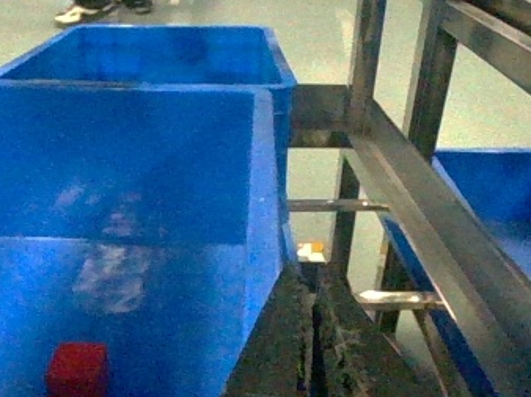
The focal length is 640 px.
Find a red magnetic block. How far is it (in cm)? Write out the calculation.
Pixel: (76, 375)
Opposite edges: (46, 379), (107, 379)
Apparent span = 107 - 46 = 61 px
Actual span ≈ 4.0 cm
Distance = focal length × actual span / apparent span = 640 × 4.0 / 61 = 42.0 cm
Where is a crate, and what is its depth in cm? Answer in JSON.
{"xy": [107, 198], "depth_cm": 63.5}
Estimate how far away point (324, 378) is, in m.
0.088
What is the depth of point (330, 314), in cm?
8.7
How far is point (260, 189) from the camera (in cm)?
39.3
